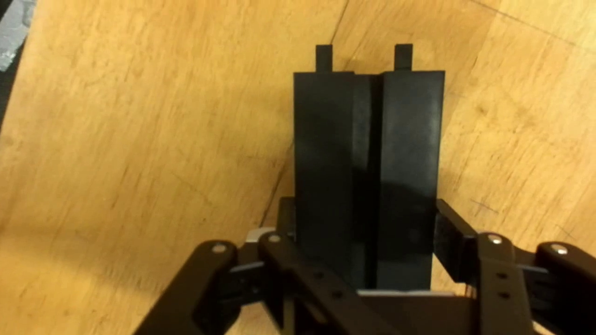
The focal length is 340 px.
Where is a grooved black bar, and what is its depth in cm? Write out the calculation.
Location: (412, 89)
Edges: (380, 179), (437, 181)
Size in the image = √((437 − 380)² + (181 − 179)²) = 57 px
Real size ≈ 2.5 cm
Distance from the camera = focal length × real size / size in the image = 340 × 2.5 / 57 = 14.9 cm
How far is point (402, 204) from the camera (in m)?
0.157
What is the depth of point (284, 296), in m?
0.104
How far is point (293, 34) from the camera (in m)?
0.177
